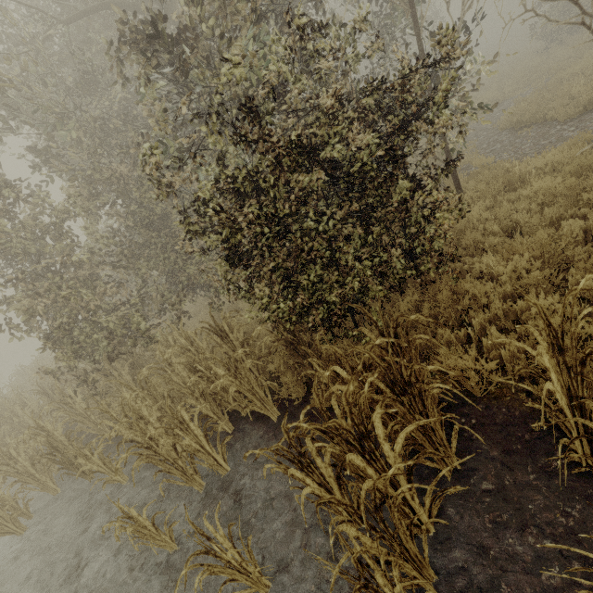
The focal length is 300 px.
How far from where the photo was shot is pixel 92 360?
24.8 ft

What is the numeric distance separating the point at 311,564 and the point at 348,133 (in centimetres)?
497

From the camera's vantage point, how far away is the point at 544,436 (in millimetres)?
2934

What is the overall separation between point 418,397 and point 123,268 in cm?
845

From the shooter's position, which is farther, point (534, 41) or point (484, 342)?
point (534, 41)

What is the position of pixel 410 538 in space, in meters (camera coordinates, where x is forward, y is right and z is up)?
(2.27, 0.87, -1.86)

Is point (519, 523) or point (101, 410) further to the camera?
point (101, 410)

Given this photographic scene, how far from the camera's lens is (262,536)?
3656 millimetres

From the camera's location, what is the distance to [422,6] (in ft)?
74.5

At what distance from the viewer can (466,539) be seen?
8.66 feet

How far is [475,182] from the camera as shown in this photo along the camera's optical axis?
7.90 m

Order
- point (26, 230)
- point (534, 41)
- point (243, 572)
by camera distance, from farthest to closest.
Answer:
point (534, 41)
point (26, 230)
point (243, 572)

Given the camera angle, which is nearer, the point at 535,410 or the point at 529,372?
the point at 535,410

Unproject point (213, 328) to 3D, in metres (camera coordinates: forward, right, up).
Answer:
(5.55, -1.55, -0.60)

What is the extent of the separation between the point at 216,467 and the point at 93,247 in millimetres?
6868

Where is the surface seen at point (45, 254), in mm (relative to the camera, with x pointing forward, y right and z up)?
(8445, -7139, 1201)

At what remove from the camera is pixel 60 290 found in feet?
22.5

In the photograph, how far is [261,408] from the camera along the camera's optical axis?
4922 millimetres

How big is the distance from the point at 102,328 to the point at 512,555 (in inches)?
348

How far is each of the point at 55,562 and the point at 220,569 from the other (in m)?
4.85

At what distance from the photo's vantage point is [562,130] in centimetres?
877

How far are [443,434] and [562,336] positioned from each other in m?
1.37

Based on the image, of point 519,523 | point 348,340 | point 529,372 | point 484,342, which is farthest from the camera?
point 348,340
